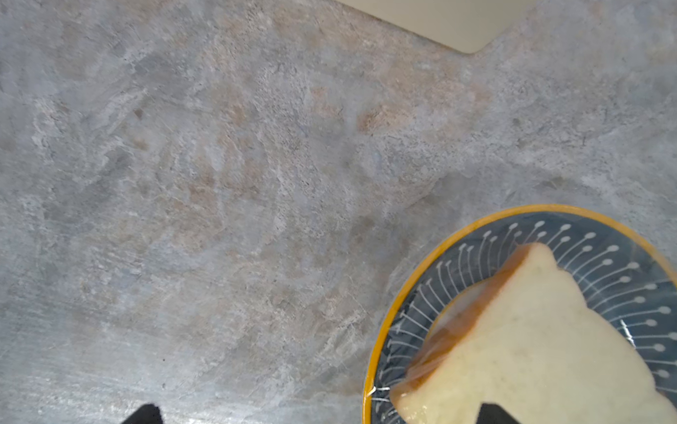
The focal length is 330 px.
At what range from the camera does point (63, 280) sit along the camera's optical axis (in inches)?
6.99

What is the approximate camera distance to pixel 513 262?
187 millimetres

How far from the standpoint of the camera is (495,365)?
0.566 feet

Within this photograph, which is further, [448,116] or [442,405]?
[448,116]

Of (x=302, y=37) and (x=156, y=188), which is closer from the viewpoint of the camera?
(x=156, y=188)

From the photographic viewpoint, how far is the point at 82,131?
0.185 meters

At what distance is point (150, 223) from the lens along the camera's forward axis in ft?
0.615

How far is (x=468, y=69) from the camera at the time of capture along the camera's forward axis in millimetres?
227

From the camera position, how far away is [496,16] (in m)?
0.187

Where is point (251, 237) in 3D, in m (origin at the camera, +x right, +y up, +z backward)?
(-0.053, -0.015, -0.197)

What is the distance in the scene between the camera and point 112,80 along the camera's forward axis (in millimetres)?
190

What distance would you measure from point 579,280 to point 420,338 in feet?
0.337

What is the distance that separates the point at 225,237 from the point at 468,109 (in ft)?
0.575

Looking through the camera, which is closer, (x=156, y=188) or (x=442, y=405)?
(x=442, y=405)

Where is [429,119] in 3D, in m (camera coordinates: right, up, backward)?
(0.059, 0.055, -0.221)

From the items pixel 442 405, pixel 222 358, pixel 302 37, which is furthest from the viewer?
pixel 302 37

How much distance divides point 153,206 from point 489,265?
0.199 metres

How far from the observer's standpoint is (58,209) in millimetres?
180

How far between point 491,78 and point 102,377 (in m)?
0.297

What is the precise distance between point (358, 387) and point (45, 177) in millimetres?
215

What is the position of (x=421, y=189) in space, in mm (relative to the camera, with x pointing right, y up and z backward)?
(53, 13, -217)

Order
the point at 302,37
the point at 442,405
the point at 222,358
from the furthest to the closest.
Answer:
the point at 302,37 > the point at 222,358 > the point at 442,405

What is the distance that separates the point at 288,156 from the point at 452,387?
0.495ft
